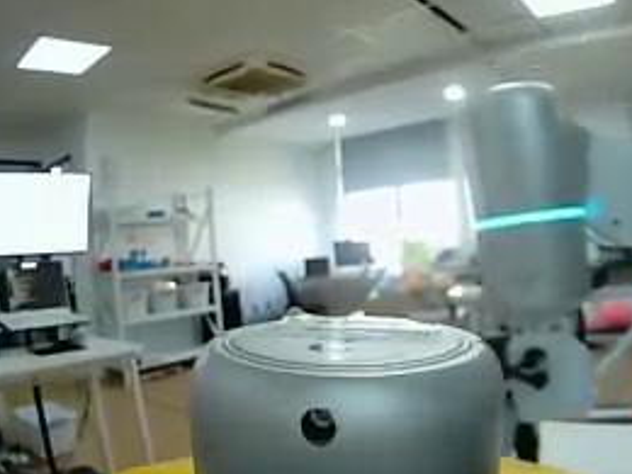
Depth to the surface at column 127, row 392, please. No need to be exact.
396 centimetres
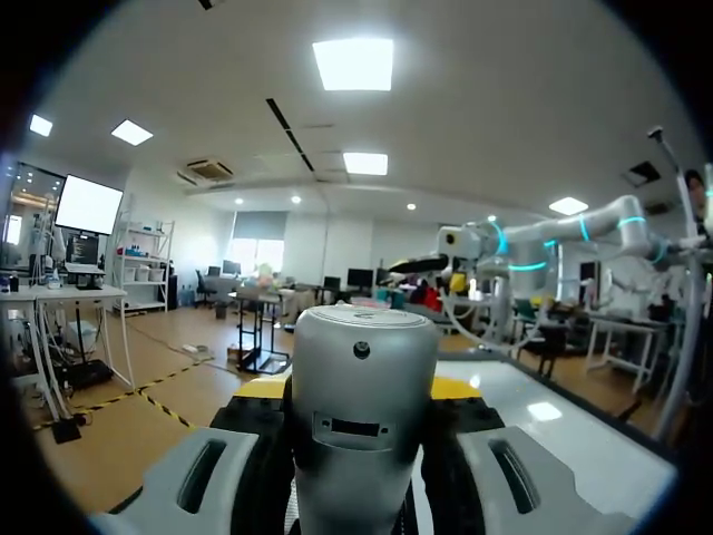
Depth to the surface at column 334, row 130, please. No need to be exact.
235 centimetres
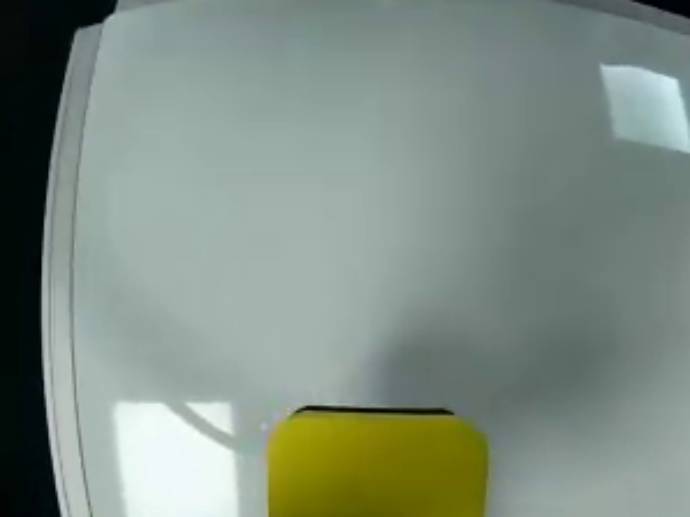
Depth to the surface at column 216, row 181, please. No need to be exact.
21 centimetres
